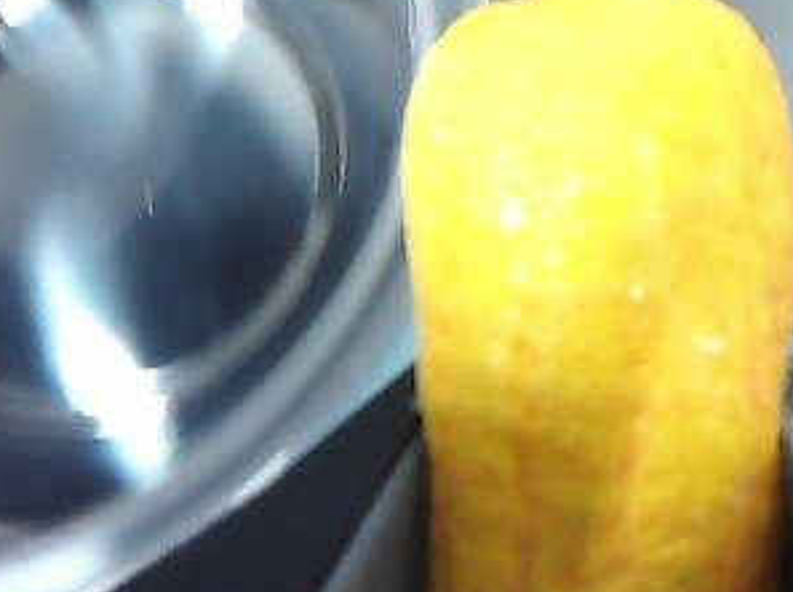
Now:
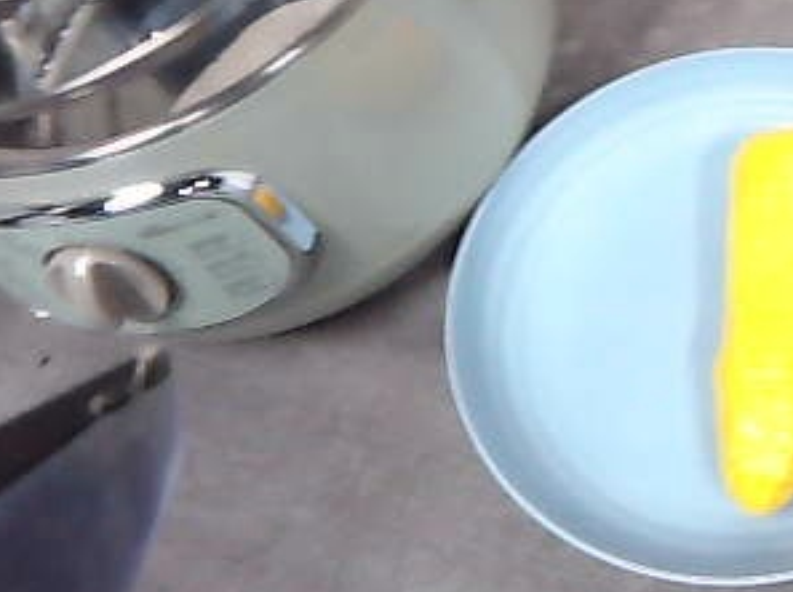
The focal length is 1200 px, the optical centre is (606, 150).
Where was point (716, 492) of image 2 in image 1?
out of view
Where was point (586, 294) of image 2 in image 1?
out of view
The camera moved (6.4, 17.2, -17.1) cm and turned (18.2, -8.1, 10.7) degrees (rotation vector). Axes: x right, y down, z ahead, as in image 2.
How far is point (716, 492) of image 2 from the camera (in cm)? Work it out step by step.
Match in image 1: out of view, so can't triangulate
Depth by eye: about 38.5 cm
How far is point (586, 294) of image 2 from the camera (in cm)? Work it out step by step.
Match in image 1: out of view, so can't triangulate
Depth by eye: about 43.8 cm
